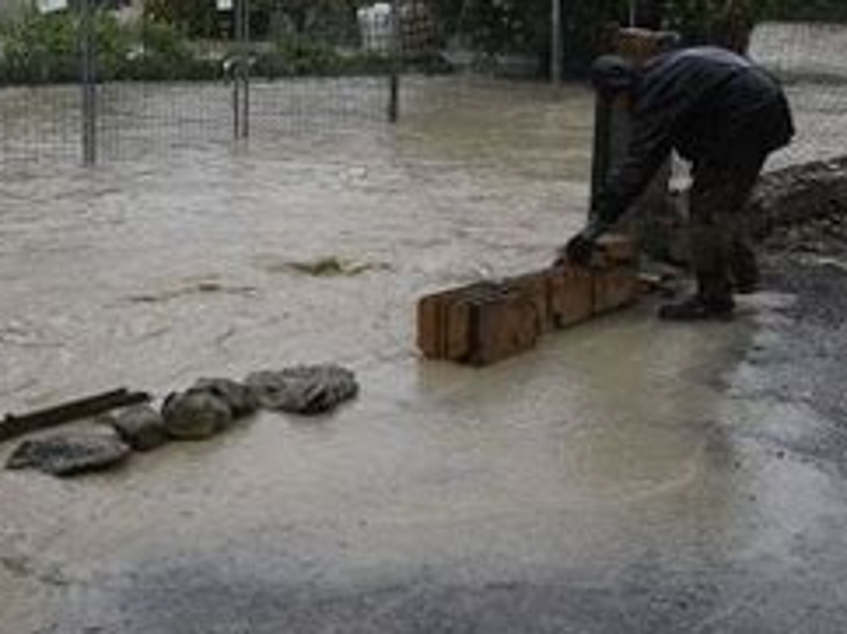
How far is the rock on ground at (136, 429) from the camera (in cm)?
494.9
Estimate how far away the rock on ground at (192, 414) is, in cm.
505.9
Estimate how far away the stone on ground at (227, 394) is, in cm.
530.5
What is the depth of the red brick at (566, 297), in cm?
672.7
